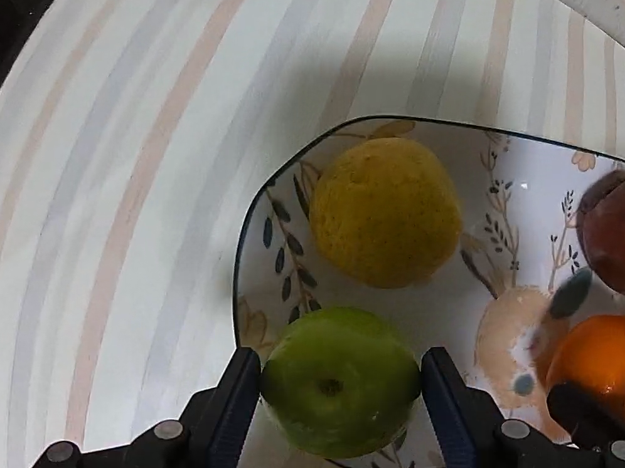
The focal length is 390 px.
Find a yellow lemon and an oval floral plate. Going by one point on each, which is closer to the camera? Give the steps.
Yellow lemon: pixel (386, 209), depth ≈ 12.4 cm
Oval floral plate: pixel (504, 299), depth ≈ 18.2 cm
Comparison: 12.4 < 18.2
Answer: yellow lemon
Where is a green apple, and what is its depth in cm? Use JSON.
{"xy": [341, 378], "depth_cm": 10.1}
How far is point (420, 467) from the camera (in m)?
0.149
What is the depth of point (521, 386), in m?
0.178
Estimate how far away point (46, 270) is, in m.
0.162
